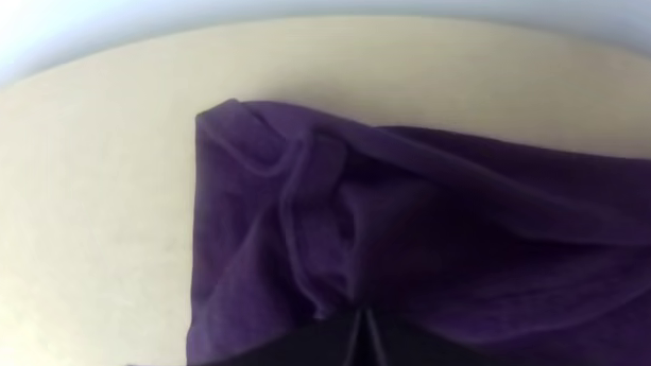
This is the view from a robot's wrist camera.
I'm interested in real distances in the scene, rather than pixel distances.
Q: what is distance between the spot at (x=66, y=114) and the spot at (x=238, y=158)
A: roughly 140 mm
Q: what is distance between the spot at (x=244, y=194) and the spot at (x=152, y=98)
A: roughly 96 mm
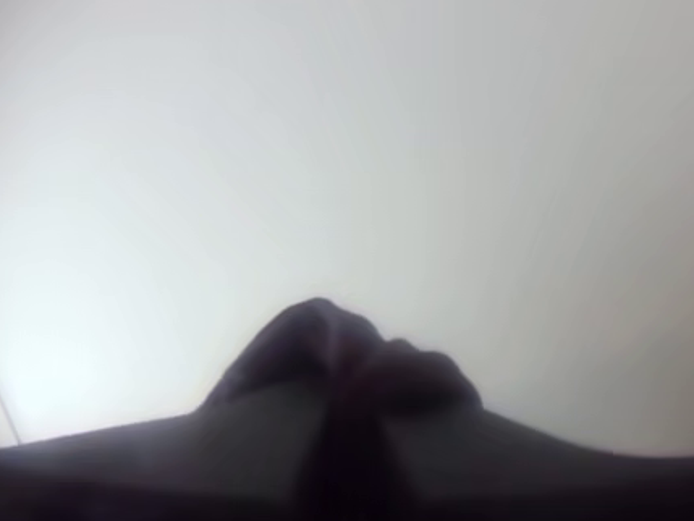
Q: what is distance between the spot at (x=329, y=114) and the spot at (x=240, y=298)
A: roughly 268 mm
Q: what is distance between the spot at (x=646, y=222) and the spot at (x=240, y=271)
A: roughly 482 mm
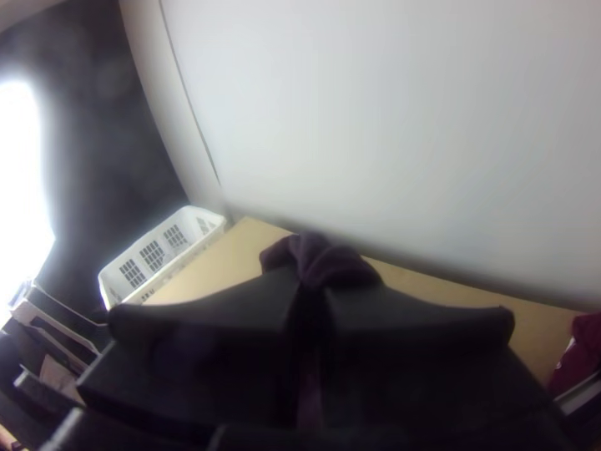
Q: what is distance between the spot at (x=267, y=123) and the spot at (x=111, y=17)
A: roughly 1353 mm
Q: what is distance between the spot at (x=193, y=209) and the spot at (x=234, y=80)
A: roughly 612 mm
